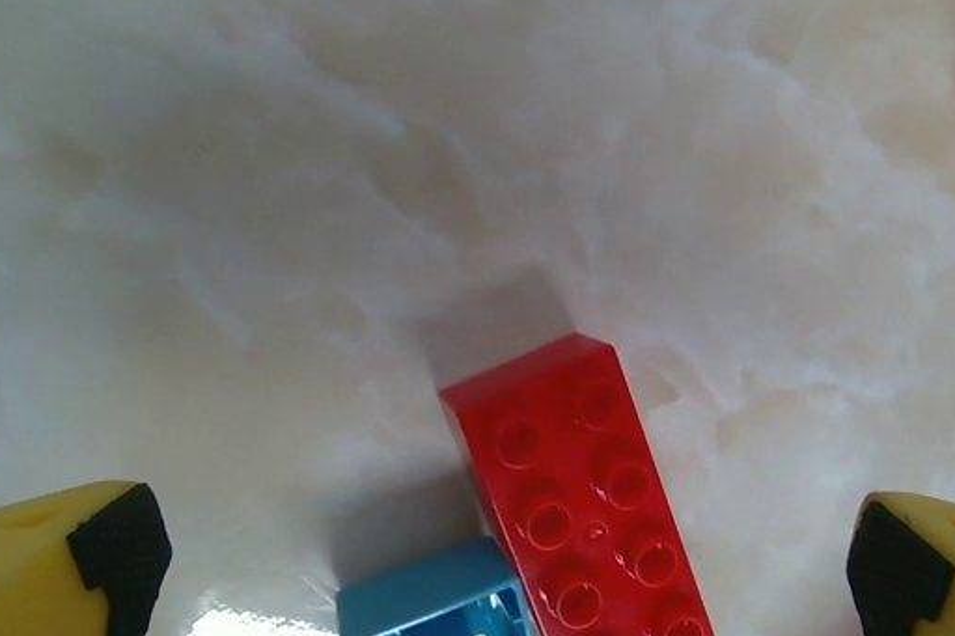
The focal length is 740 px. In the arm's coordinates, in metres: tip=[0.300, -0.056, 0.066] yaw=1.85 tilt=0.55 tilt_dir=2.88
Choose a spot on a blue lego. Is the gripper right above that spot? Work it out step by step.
Blue lego: at (439, 627)
Going straight down, the gripper lands at: (422, 431)
Offset right in the picture ≈ -0.001 m
Offset up in the picture ≈ -0.031 m
Picture right, in the arm's axes = (cos(yaw), sin(yaw)) = (cos(1.85), sin(1.85)) = (-0.276, 0.961)
Picture up, in the arm's axes = (-sin(yaw), cos(yaw)) = (-0.961, -0.276)
Move = offset right × picture right + offset up × picture up = -0.001 × (-0.276, 0.961) + (-0.031) × (-0.961, -0.276) = (0.030, 0.008) m
New position = tip + move = (0.300, -0.056) + (0.030, 0.008) = (0.330, -0.048) m
Length of the move = √(0.030² + 0.008²) = 0.031 m
Lined up (within 0.02 m)? 0.031 ≥ 0.02, so no
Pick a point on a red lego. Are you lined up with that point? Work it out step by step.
Red lego: at (551, 431)
Going straight down, the gripper lands at: (422, 431)
Offset right in the picture ≈ 0.019 m
Offset up in the picture ≈ 0.004 m
Picture right, in the arm's axes = (cos(yaw), sin(yaw)) = (cos(1.85), sin(1.85)) = (-0.276, 0.961)
Picture up, in the arm's axes = (-sin(yaw), cos(yaw)) = (-0.961, -0.276)
Move = offset right × picture right + offset up × picture up = 0.019 × (-0.276, 0.961) + 0.004 × (-0.961, -0.276) = (-0.009, 0.017) m
New position = tip + move = (0.300, -0.056) + (-0.009, 0.017) = (0.291, -0.039) m
Length of the move = √((-0.009)² + 0.017²) = 0.019 m
Lined up (within 0.02 m)? 0.019 < 0.02, so yes
